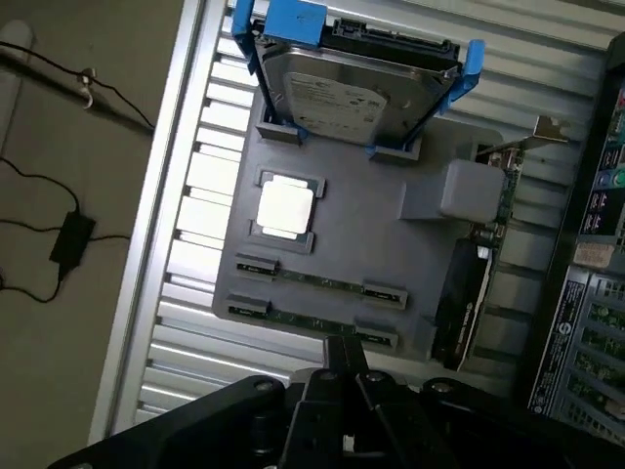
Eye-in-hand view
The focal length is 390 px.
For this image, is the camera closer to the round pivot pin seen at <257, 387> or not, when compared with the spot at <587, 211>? Yes
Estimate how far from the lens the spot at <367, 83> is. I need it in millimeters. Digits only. 199
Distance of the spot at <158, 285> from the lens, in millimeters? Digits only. 345
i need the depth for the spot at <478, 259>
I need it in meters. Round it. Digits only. 0.26
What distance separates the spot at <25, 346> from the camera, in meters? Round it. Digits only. 1.23
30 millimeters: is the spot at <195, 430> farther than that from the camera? Yes
